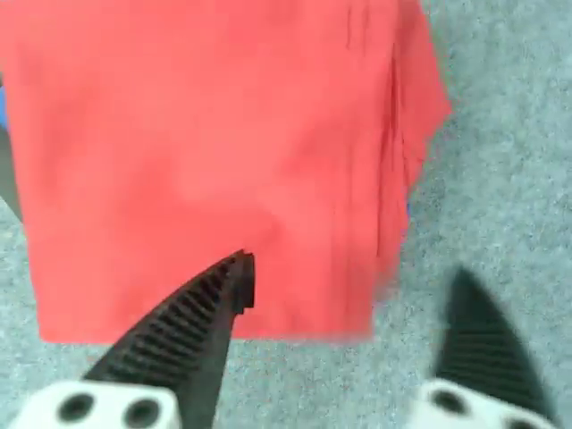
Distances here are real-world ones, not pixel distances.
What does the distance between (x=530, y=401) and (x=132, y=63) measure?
0.585 feet

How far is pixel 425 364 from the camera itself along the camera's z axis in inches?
9.59

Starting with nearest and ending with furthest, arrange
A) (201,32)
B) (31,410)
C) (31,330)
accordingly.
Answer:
1. (31,410)
2. (201,32)
3. (31,330)

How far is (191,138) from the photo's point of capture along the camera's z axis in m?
0.179

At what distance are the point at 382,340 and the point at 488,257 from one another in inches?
3.00

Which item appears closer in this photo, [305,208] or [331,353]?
[305,208]

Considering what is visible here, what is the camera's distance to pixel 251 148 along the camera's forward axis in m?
0.184

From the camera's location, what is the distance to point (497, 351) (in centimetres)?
9.0

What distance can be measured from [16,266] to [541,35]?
30.1 cm

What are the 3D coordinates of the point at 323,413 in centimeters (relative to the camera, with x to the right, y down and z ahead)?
(2.6, 12.4, 24.8)

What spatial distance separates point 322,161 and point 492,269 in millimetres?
123

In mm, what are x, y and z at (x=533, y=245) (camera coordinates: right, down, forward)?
(141, 20, 229)

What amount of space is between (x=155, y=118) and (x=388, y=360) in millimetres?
187

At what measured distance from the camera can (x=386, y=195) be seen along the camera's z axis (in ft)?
0.656

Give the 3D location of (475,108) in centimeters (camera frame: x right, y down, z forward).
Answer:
(10.1, -5.2, 21.3)

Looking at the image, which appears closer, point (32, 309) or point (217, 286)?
point (217, 286)

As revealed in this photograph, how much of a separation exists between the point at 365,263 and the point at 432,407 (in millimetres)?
129

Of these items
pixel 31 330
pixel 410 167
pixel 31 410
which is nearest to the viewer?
pixel 31 410

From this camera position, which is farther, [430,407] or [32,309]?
[32,309]

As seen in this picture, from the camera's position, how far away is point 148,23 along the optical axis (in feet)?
0.569

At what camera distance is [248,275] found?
12.4 centimetres

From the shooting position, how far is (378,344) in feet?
0.787

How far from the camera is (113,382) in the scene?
79mm
